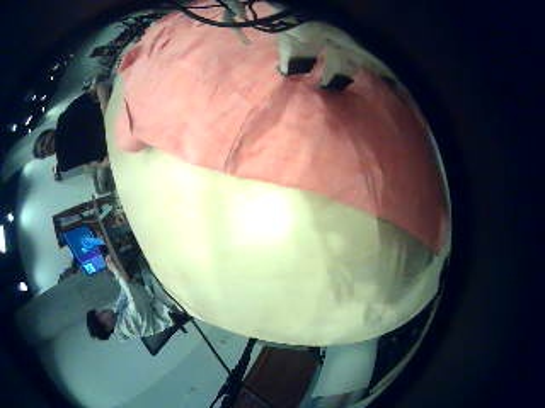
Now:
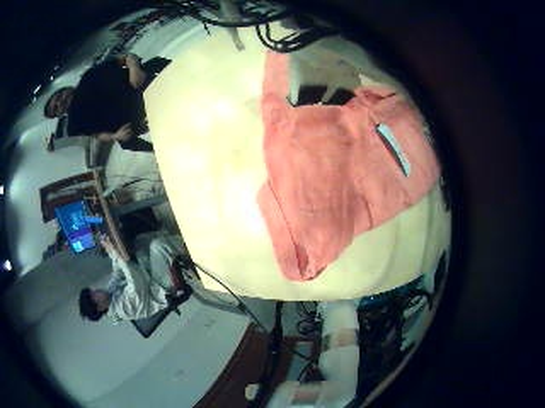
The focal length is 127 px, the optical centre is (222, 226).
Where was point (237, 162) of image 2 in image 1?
[144, 153]
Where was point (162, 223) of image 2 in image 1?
hidden
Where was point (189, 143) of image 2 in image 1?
[121, 153]
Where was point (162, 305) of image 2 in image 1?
[168, 323]
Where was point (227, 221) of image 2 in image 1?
[158, 231]
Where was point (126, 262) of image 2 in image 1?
[126, 281]
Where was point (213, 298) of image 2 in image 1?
hidden
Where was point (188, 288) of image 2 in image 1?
hidden
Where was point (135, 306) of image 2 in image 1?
[138, 325]
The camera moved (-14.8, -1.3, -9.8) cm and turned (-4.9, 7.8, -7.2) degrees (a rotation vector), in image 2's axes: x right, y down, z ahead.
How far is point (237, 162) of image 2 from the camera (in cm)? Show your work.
Match in image 1: (144, 153)
Lens distortion: too large to triangulate
Depth ≈ 22.6 cm
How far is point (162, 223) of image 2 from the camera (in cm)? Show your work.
Match in image 1: hidden, so can't triangulate
Depth ≈ 175.5 cm
